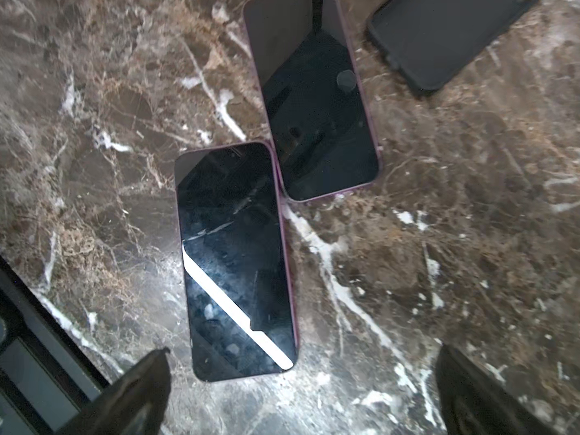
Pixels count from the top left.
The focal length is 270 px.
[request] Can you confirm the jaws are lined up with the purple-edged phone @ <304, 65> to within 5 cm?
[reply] No
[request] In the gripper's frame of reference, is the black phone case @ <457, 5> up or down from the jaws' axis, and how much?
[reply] Up: 12.1 cm
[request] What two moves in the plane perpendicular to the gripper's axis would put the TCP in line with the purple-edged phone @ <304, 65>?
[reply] Right: 0.4 cm, up: 8.4 cm
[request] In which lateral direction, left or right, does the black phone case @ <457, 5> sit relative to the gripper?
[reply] Right
